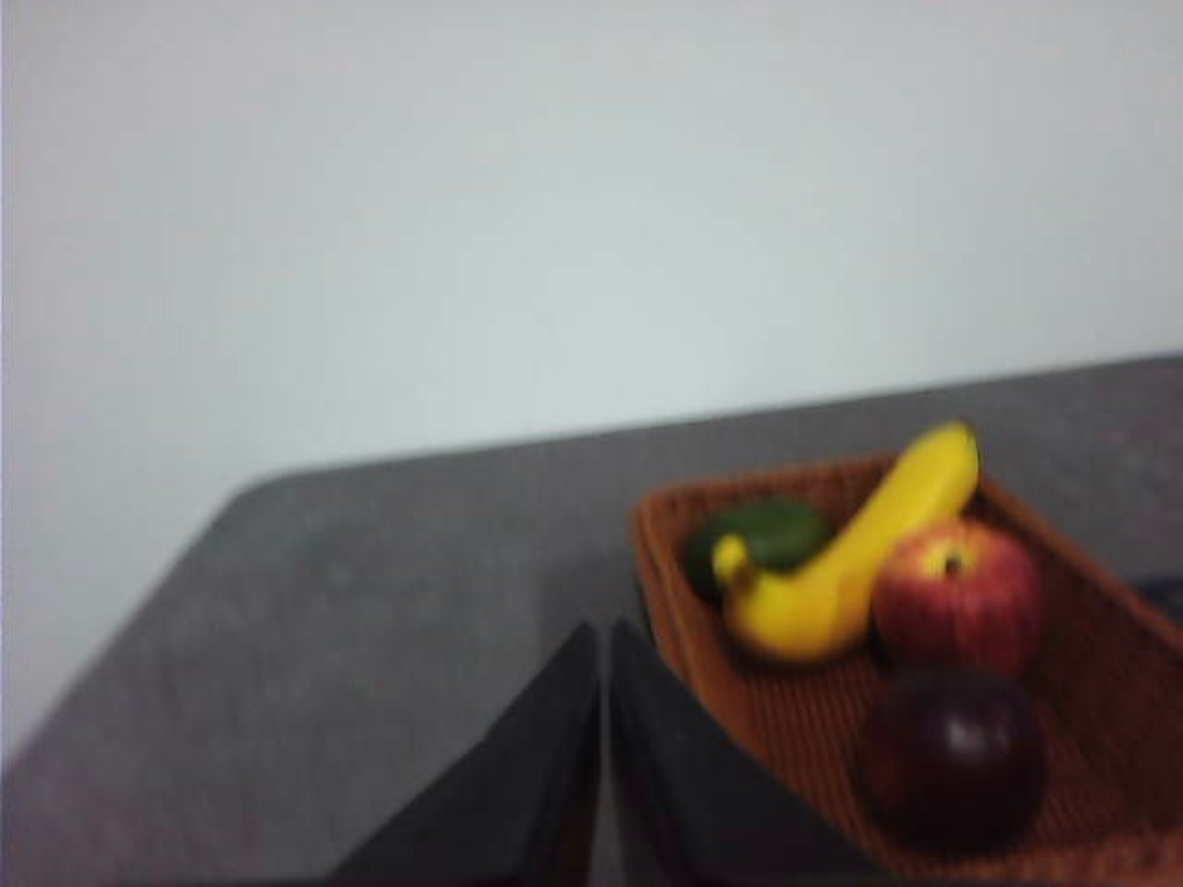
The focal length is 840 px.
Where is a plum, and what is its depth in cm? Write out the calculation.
Location: (949, 760)
Edges: (949, 669), (949, 850)
Apparent size = 850 - 669 = 181 px
Physical size ≈ 5.9 cm
Depth = focal length · physical size / apparent size = 840 · 5.9 / 181 = 27.4 cm
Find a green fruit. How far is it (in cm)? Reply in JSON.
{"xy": [769, 533], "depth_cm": 42.8}
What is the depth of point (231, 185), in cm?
64.9
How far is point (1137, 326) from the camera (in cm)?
77.3
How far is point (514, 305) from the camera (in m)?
0.71
